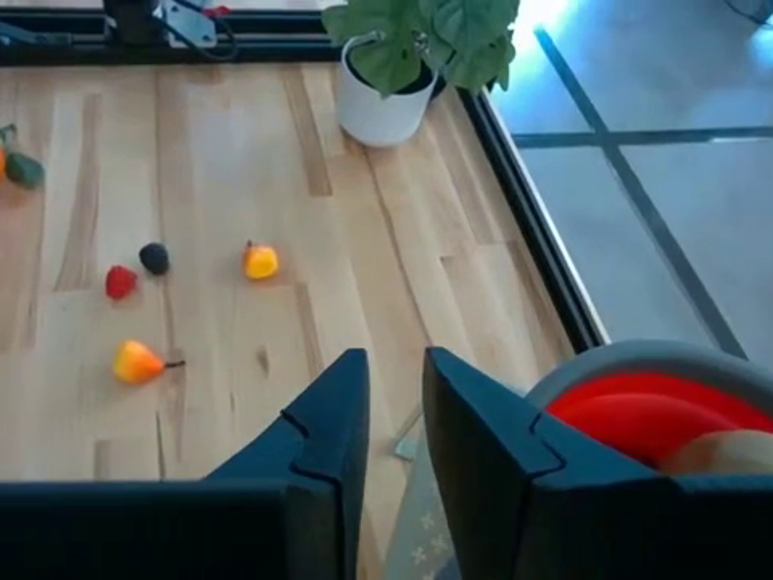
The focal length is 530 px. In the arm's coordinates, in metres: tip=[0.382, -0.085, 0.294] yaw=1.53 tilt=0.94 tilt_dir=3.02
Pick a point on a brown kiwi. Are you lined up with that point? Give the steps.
Brown kiwi: at (744, 456)
Where the gripper would land if lowered vertically: (322, 550)
Gap right in the image: about 0.152 m
Gap up in the image: about 0.012 m
Image right, in the arm's axes = (cos(yaw), sin(yaw)) = (cos(1.53), sin(1.53)) = (0.041, 0.999)
Image up, in the arm's axes = (-sin(yaw), cos(yaw)) = (-0.999, 0.041)
Move = gap right * image right + gap up * image up = 0.152 * (0.041, 0.999) + 0.012 * (-0.999, 0.041) = (-0.006, 0.152) m
Goal = tip + move = (0.382, -0.085) + (-0.006, 0.152) = (0.376, 0.067) m
Distance to move = sqrt((-0.006)^2 + 0.152^2) = 0.152 m
Lined up (within 0.02 m)? 0.152 >= 0.02, so no
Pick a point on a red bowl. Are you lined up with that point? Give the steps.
Red bowl: at (649, 410)
Where the gripper would land if lowered vertically: (322, 550)
Gap right in the image: about 0.142 m
Gap up in the image: about 0.043 m
Image right, in the arm's axes = (cos(yaw), sin(yaw)) = (cos(1.53), sin(1.53)) = (0.041, 0.999)
Image up, in the arm's axes = (-sin(yaw), cos(yaw)) = (-0.999, 0.041)
Move = gap right * image right + gap up * image up = 0.142 * (0.041, 0.999) + 0.043 * (-0.999, 0.041) = (-0.037, 0.144) m
Goal = tip + move = (0.382, -0.085) + (-0.037, 0.144) = (0.345, 0.059) m
Distance to move = sqrt((-0.037)^2 + 0.144^2) = 0.149 m
Lined up (within 0.02 m)? 0.149 >= 0.02, so no
